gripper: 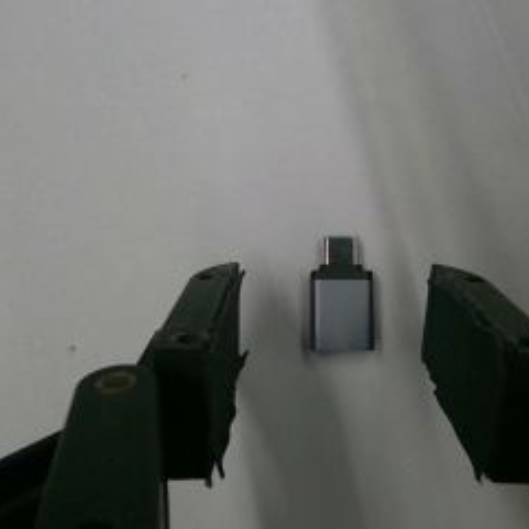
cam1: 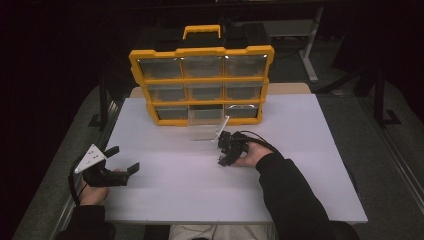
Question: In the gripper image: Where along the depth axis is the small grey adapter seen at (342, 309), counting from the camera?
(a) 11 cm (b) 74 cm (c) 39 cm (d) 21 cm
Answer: (a)

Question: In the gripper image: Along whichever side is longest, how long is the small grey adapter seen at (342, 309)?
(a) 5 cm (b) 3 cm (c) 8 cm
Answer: (b)

